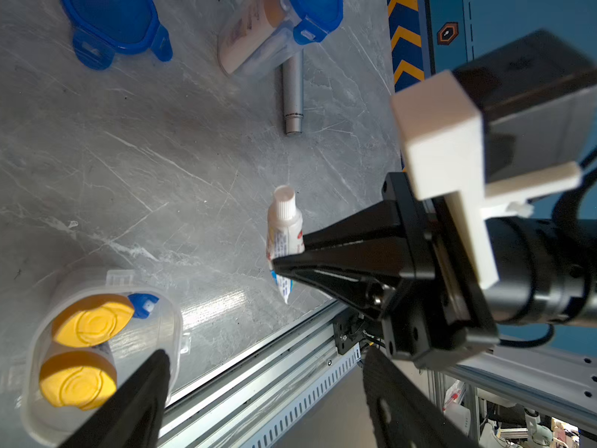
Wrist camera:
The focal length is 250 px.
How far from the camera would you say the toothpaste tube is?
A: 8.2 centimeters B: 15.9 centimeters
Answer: B
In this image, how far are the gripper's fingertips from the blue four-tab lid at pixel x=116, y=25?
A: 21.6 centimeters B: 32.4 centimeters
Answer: B
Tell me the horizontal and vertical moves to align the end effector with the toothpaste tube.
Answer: Right 1.0 centimeters, up 0.4 centimeters
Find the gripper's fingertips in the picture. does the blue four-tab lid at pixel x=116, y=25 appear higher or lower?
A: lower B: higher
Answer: B
